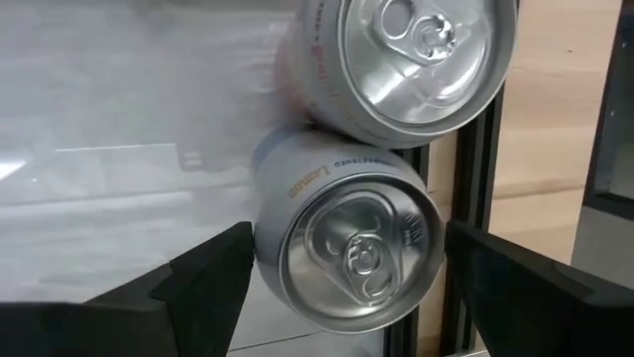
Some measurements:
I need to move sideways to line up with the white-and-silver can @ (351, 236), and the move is 0.2cm left.
